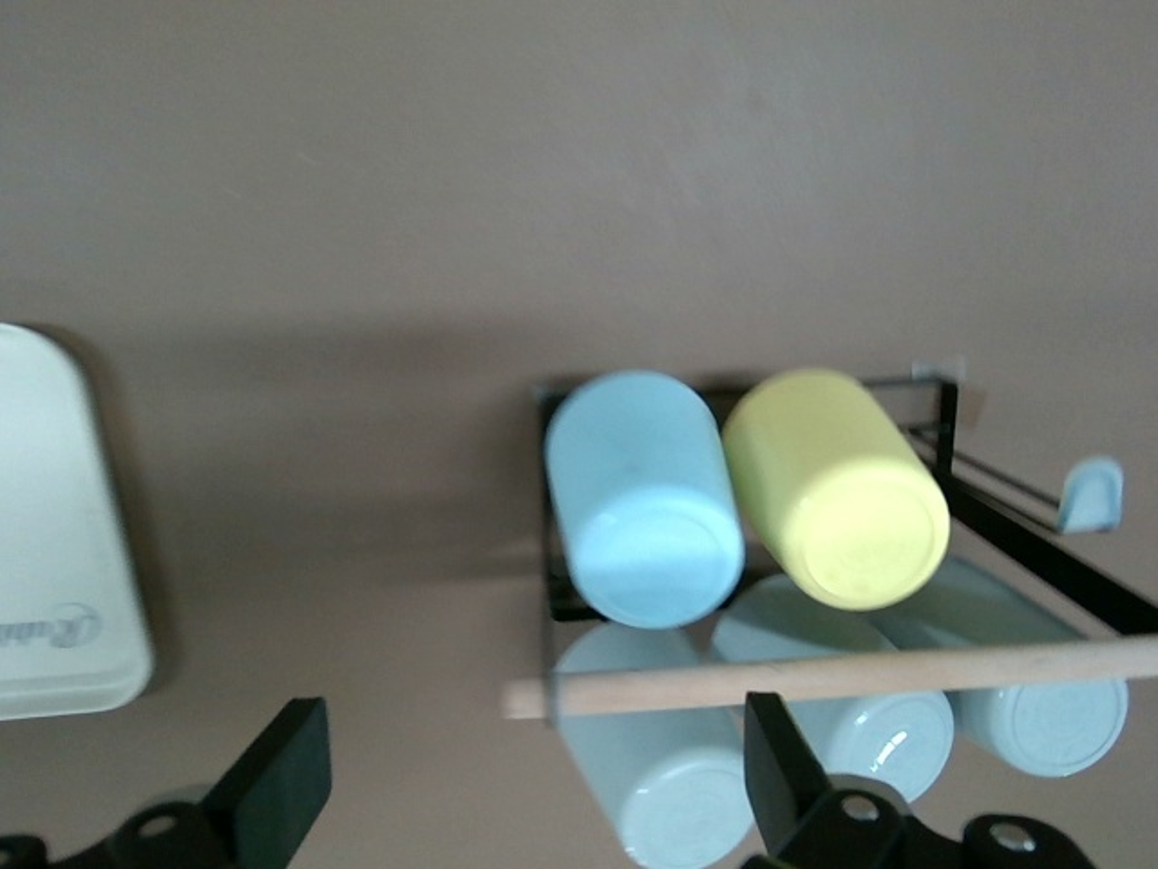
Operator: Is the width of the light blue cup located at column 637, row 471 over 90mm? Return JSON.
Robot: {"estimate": false}
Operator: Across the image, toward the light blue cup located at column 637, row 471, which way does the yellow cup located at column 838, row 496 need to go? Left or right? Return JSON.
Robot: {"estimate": "left"}
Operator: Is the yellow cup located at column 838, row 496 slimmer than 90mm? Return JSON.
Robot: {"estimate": true}
